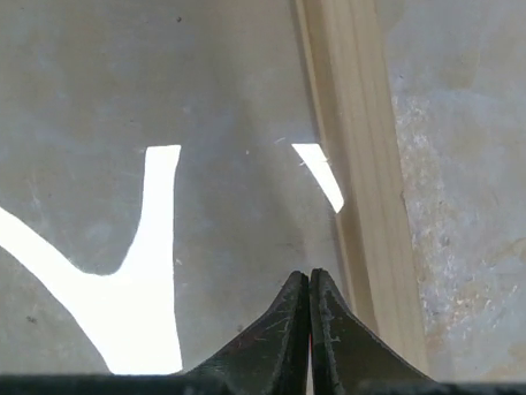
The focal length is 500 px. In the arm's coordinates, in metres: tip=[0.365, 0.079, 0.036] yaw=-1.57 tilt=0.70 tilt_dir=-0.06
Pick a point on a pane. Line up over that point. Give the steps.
Pane: pixel (40, 82)
Spot straight below the gripper: (308, 264)
Error right in the image ≈ -0.081 m
Error up in the image ≈ 0.058 m
Image right, in the arm's axes = (cos(yaw), sin(yaw)) = (cos(-1.57), sin(-1.57)) = (0.001, -1.000)
Image up, in the arm's axes = (-sin(yaw), cos(yaw)) = (1.000, 0.001)
Move = error right * image right + error up * image up = -0.081 * (0.001, -1.000) + 0.058 * (1.000, 0.001) = (0.058, 0.081) m
New position = tip + move = (0.365, 0.079) + (0.058, 0.081) = (0.423, 0.160) m
Length of the move = sqrt(0.058^2 + 0.081^2) = 0.100 m
Already lined up (within 0.02 m)? 0.100 >= 0.02, so no
